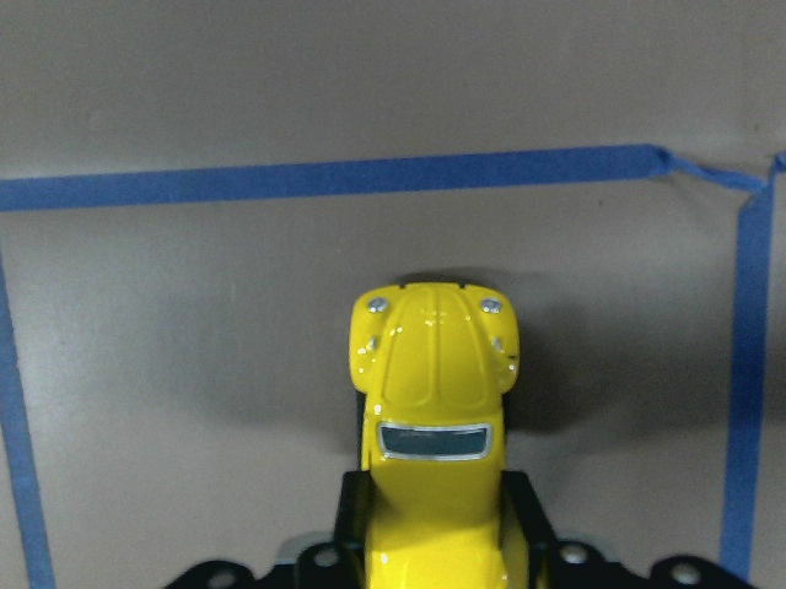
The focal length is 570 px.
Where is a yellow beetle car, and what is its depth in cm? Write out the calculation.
Location: (432, 344)
Edge pixels: (361, 435), (502, 435)
Apparent span = 502 - 361 = 141 px
Physical span ≈ 3.8 cm
Depth = focal length · physical span / apparent span = 570 · 3.8 / 141 = 15.4 cm
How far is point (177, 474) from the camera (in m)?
0.196
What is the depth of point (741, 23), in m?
0.162
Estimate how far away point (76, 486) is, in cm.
19.9
